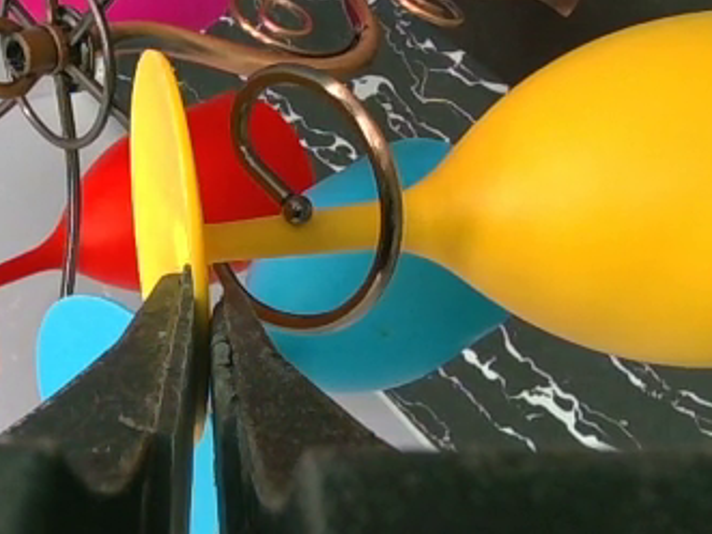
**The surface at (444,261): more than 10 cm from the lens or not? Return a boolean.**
true

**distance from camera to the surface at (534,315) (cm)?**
18.6 cm

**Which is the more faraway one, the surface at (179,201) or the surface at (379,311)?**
the surface at (379,311)

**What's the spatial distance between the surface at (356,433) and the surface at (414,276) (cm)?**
18.0 cm

